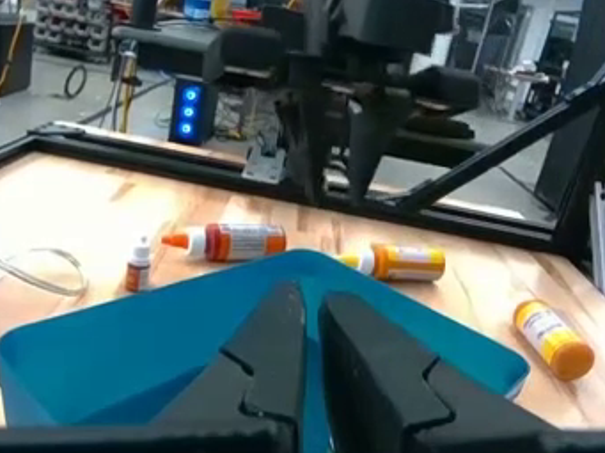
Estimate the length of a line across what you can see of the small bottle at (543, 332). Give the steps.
Actual size ≈ 9.4 cm
Endpoints: (518, 307), (585, 373)
Size in the image = √((585 - 518)² + (373 - 307)²) = 94 px
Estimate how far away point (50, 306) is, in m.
0.487
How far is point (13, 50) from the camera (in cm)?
405.7
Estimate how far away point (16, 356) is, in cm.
30.0
